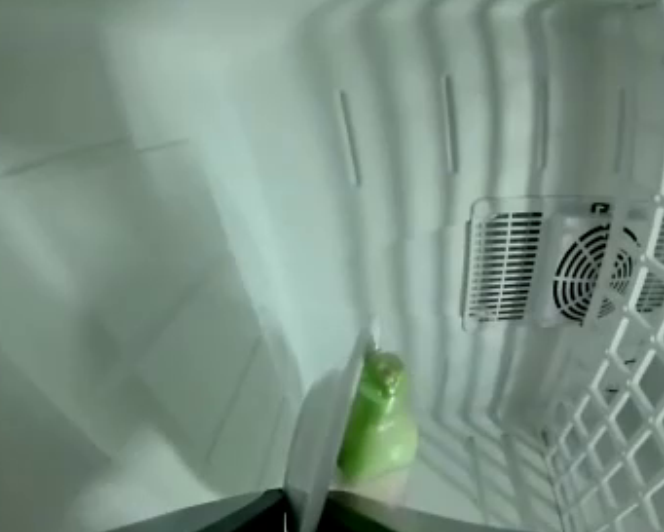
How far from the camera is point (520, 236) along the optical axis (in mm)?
190

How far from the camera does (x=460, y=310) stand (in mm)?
219

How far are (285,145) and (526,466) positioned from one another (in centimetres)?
33.1

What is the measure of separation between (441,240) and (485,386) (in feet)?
0.502

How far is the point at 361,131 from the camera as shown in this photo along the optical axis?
17.3 cm

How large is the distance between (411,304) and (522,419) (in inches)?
7.31

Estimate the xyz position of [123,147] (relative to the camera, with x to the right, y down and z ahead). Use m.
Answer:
(-0.073, -0.048, 0.093)

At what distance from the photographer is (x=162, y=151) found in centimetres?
11.6

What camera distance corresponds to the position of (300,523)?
0.070 meters

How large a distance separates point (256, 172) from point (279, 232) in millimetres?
42

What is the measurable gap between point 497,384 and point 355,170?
223 mm

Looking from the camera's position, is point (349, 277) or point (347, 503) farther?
point (349, 277)

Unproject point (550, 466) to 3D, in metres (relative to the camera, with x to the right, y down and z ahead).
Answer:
(0.213, 0.168, 0.205)

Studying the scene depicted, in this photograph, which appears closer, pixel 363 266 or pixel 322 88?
pixel 322 88

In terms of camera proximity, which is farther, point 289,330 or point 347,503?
point 289,330

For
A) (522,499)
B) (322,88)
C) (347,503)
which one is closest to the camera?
(347,503)

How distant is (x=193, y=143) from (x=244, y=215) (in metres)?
0.056

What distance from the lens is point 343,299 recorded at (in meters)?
0.221

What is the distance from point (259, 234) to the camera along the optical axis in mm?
196

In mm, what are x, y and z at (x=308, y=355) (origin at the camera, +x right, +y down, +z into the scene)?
(-19, 76, 243)

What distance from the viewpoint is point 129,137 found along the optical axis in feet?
0.316

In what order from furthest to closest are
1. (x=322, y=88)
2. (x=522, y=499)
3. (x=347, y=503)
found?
(x=522, y=499) > (x=322, y=88) > (x=347, y=503)

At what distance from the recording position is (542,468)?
20.7cm
